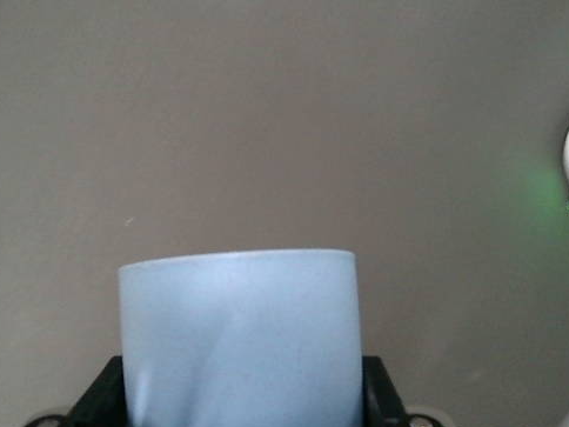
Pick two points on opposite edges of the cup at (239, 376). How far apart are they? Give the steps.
Real size ≈ 6.8 cm
Edge pixels: (124, 381), (362, 371)
Apparent size = √((362 - 124)² + (381 - 371)²) = 238 px
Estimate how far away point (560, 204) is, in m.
0.58
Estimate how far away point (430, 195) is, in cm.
56.8
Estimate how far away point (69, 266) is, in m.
0.57
